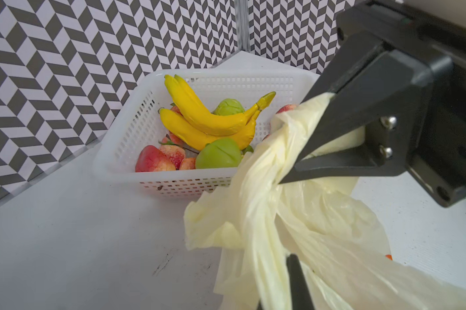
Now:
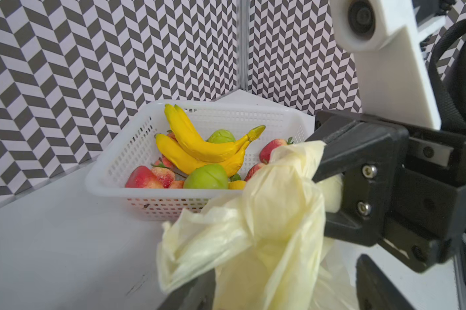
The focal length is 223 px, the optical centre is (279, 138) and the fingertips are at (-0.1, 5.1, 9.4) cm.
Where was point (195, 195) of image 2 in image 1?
[209, 175]
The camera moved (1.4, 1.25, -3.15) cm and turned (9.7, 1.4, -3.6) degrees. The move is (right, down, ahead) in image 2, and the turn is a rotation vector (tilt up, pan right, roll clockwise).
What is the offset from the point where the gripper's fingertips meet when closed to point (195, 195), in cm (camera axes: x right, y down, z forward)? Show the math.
In image 1: (209, 175)
Lens distortion: small
Corrected for the turn = (209, 175) rotated by (-9.7, -1.4, 3.6) degrees = (196, 211)
Parallax in y = 211 - 195 = 16 px
Pixels from centre = 211 - 138 = 73 px
Depth = (focal length · move down - pixels from centre · move ahead) / parallax = (223 · 1.25 - 73 · (-3.15)) / 16 = (278.75 - (-229.95)) / 16 = 508.7 / 16 = 31.8 cm
Right of the camera ≈ -12.2 cm
Down from the camera ≈ 7.8 cm
From the fingertips = (right, down, depth) - fingertips = (-12.2, 7.8, 31.8) - (-0.1, 5.1, 9.4) = (-12.1, 2.7, 22.4) cm
Between the fingers? no
